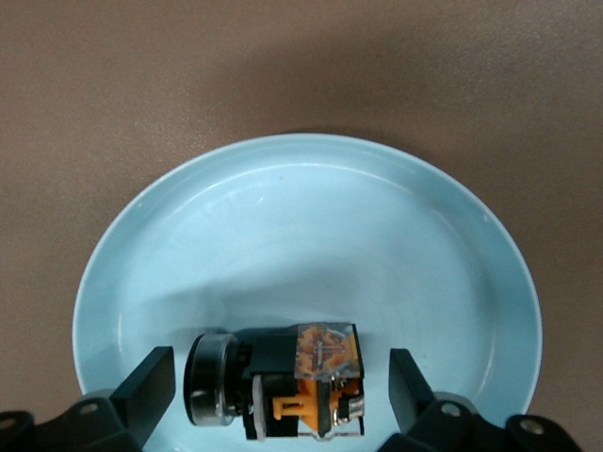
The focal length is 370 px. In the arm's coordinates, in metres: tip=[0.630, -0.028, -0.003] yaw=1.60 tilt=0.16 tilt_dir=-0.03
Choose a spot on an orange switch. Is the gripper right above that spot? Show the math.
Orange switch: at (301, 382)
Spot straight below the gripper: (281, 368)
Gap right in the picture ≈ 0.009 m
Gap up in the picture ≈ 0.015 m (measured parallel to the ground, though from here the point appears below the landing spot)
Picture right, in the arm's axes = (cos(yaw), sin(yaw)) = (cos(1.60), sin(1.60)) = (-0.029, 1.000)
Picture up, in the arm's axes = (-sin(yaw), cos(yaw)) = (-1.000, -0.029)
Move = gap right × picture right + gap up × picture up = 0.009 × (-0.029, 1.000) + 0.015 × (-1.000, -0.029) = (-0.015, 0.009) m
Target = tip + move = (0.630, -0.028) + (-0.015, 0.009) = (0.615, -0.019) m
Length of the move = √((-0.015)² + 0.009²) = 0.017 m
Lined up (within 0.02 m)? 0.017 < 0.02, so yes
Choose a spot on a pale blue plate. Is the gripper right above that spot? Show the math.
Pale blue plate: at (311, 217)
Spot straight below the gripper: (281, 368)
Gap right in the picture ≈ 0.014 m
Gap up in the picture ≈ 0.071 m
Picture right, in the arm's axes = (cos(yaw), sin(yaw)) = (cos(1.60), sin(1.60)) = (-0.029, 1.000)
Picture up, in the arm's axes = (-sin(yaw), cos(yaw)) = (-1.000, -0.029)
Move = gap right × picture right + gap up × picture up = 0.014 × (-0.029, 1.000) + 0.071 × (-1.000, -0.029) = (-0.071, 0.012) m
Target = tip + move = (0.630, -0.028) + (-0.071, 0.012) = (0.559, -0.016) m
Length of the move = √((-0.071)² + 0.012²) = 0.072 m
Lined up (within 0.02 m)? 0.072 ≥ 0.02, so no
